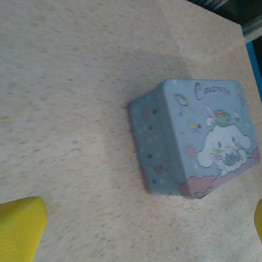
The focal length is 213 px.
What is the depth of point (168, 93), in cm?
21.7
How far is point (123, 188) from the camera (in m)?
0.249
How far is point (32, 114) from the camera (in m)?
0.204
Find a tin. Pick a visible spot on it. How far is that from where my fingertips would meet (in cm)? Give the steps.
Where the fingertips would meet: at (149, 208), depth ~ 9.3 cm
Tin: at (196, 144), depth ~ 22.9 cm
Ahead = object depth - fingertip depth = 22.9 - 9.3 = 13.6 cm
Right of the fingertips ~ 5.2 cm
Down from the fingertips ~ -2.0 cm
Total distance = sqrt(ahead**2 + right**2 + down**2) = sqrt(13.6**2 + 5.2**2 + (-2.0)**2) = 14.7 cm
